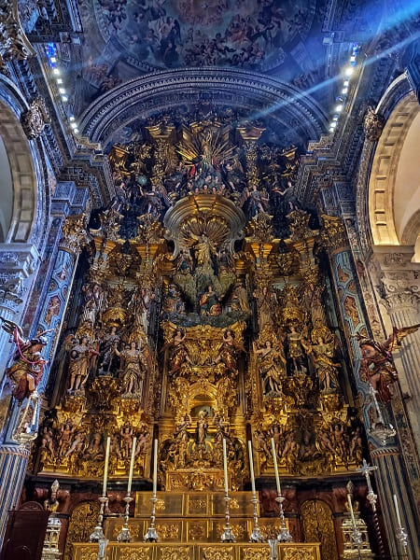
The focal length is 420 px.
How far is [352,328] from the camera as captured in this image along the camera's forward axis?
9.34 metres

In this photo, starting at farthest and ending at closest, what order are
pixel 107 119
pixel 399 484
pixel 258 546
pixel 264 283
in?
pixel 107 119 > pixel 264 283 > pixel 399 484 > pixel 258 546

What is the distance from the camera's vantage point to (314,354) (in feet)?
32.6

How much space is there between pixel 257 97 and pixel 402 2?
32.1ft

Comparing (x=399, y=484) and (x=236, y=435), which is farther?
(x=236, y=435)

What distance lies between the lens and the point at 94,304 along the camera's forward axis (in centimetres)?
1101

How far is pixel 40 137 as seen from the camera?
34.3 ft

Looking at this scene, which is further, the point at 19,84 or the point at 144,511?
the point at 19,84

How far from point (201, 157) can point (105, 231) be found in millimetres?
5090

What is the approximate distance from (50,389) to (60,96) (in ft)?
24.5

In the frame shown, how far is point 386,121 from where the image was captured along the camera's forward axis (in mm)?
9461

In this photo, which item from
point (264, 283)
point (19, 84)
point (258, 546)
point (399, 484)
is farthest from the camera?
point (264, 283)

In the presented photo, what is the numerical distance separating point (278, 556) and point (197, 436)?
12.4 ft

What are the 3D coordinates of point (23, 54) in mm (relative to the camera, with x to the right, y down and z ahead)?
(-3099, -3752, 6934)

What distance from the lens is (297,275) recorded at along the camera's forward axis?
1236 centimetres

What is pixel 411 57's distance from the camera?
6301 mm

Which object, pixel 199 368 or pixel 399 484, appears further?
pixel 199 368

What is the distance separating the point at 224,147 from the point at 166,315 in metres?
7.60

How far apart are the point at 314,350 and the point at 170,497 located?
4.54 m

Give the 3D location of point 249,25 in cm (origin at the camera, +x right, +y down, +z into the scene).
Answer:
(153, -984, 1611)

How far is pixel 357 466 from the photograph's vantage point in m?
8.41

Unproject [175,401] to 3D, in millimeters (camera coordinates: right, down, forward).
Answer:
(-827, 2956, 10109)

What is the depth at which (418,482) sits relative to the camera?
23.1ft
